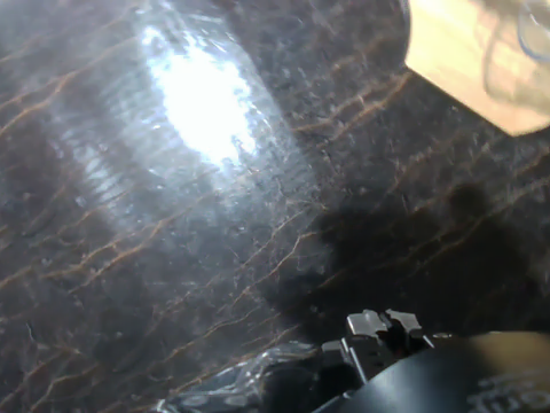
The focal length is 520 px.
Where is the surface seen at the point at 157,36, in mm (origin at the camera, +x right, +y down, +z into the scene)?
(-101, -146, 453)

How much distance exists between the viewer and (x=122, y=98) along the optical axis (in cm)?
45.7

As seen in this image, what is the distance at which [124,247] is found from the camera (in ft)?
1.541

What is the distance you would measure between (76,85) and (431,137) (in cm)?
31.8

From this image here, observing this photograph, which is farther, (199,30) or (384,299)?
(384,299)

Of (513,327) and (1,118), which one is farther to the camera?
(513,327)

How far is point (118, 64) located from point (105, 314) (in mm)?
221

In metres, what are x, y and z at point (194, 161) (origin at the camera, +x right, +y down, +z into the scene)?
(-0.072, -0.040, 0.465)

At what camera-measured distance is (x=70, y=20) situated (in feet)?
1.472

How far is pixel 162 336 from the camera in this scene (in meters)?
0.479

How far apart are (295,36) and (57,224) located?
26.6 centimetres

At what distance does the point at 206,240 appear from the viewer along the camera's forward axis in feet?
1.551

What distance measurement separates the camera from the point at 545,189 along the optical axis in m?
0.483

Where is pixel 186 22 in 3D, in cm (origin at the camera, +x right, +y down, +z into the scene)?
(-7.6, -15.8, 45.2)

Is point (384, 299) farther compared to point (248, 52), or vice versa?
point (384, 299)

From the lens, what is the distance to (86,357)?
0.477 metres

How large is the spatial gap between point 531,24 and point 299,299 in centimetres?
32.2

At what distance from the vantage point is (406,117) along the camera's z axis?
18.51 inches

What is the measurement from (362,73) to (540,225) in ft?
0.727

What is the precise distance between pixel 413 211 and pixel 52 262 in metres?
0.329

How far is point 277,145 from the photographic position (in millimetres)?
467
